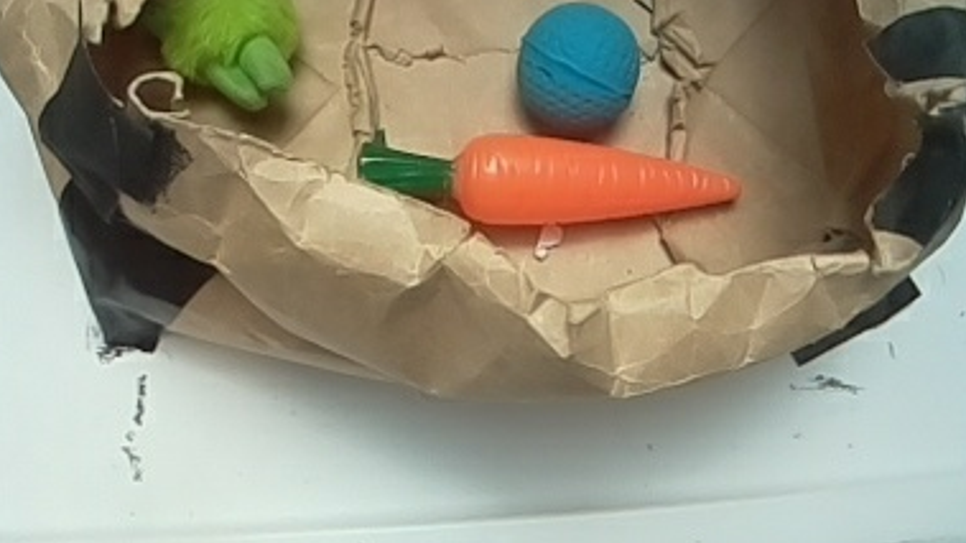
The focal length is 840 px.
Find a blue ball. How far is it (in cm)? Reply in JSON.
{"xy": [579, 54], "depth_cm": 26.8}
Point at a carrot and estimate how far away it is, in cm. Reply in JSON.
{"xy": [505, 182], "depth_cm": 27.3}
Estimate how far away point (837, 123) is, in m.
0.29
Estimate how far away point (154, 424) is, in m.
0.29
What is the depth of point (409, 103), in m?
0.30
